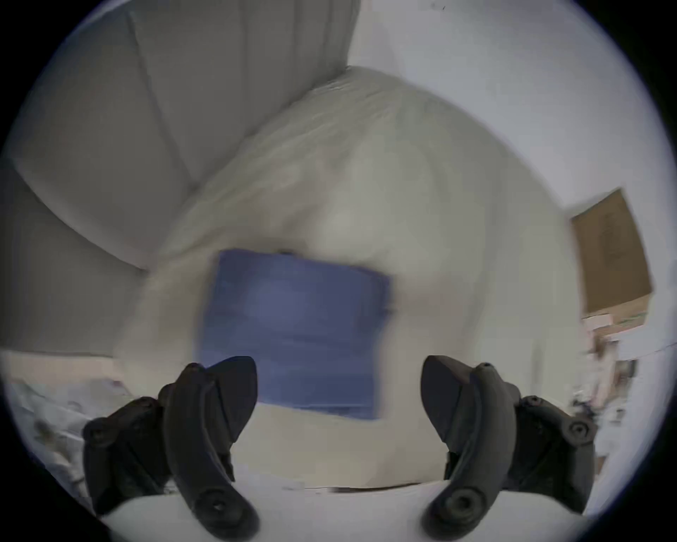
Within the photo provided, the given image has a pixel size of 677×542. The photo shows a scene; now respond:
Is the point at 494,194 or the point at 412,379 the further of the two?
the point at 494,194

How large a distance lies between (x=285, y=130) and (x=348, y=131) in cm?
13.5

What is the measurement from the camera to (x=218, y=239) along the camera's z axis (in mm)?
251

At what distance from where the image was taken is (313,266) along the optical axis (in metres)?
0.254

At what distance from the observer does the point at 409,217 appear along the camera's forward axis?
327mm

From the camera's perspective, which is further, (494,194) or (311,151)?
(494,194)

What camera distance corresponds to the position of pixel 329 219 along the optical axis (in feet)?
0.960

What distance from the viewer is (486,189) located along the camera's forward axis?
426mm

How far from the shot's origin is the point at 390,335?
26.4 centimetres

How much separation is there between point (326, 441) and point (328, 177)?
0.403 m

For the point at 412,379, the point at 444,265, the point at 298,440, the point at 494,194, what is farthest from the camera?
the point at 494,194

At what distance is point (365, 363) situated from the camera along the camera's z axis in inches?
9.32

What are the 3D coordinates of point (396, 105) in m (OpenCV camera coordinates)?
(0.178, -0.516, 0.464)

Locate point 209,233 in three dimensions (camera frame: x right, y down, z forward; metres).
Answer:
(-0.188, -0.056, 0.251)

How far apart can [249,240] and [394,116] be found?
1.662 ft

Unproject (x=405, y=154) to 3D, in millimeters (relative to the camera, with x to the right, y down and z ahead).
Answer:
(148, -261, 380)

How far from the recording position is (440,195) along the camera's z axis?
1.193 feet

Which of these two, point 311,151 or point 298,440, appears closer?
point 298,440

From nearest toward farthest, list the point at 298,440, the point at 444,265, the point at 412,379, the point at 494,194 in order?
the point at 298,440, the point at 412,379, the point at 444,265, the point at 494,194

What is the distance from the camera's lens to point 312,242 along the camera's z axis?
27.7cm

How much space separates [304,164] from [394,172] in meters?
0.173

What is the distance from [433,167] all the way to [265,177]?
0.362 metres

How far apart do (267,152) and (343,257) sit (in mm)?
244
